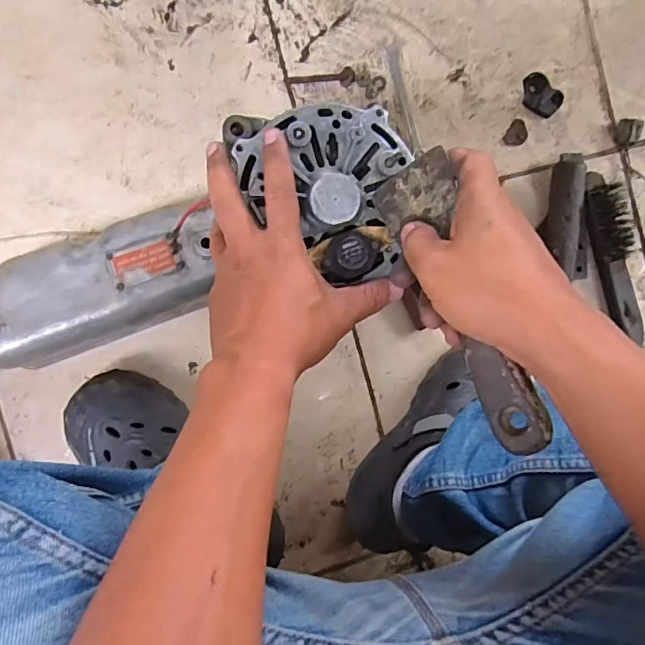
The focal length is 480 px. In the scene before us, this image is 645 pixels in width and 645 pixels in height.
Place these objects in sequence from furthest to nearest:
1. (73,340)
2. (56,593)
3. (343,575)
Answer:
1. (343,575)
2. (73,340)
3. (56,593)

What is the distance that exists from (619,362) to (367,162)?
0.21 m

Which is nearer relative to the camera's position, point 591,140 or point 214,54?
point 214,54

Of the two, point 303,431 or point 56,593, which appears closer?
point 56,593

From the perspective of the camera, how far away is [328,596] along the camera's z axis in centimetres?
30.8

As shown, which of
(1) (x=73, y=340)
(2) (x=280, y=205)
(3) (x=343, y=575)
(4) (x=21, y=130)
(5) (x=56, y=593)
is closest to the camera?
(5) (x=56, y=593)

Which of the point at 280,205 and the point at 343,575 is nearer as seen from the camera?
the point at 280,205

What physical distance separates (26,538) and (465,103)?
61.0cm

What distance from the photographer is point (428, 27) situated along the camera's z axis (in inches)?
22.85

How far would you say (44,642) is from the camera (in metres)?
0.21

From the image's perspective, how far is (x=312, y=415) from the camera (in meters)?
0.59

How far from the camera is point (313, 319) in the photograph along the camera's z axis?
303mm

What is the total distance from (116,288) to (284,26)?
1.176ft

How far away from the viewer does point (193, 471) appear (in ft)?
0.77

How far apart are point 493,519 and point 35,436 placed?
0.49m

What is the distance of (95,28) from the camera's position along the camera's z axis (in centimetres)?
53.0

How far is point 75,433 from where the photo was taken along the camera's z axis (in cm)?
50.9

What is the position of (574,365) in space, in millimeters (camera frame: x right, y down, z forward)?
(114, 19, 217)

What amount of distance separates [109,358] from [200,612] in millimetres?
416

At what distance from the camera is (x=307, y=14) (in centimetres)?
55.9

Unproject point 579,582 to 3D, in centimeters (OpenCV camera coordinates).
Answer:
(14.7, 14.9, 27.5)

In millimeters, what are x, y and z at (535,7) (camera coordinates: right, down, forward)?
(267, -394, 592)

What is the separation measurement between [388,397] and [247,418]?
36.6cm
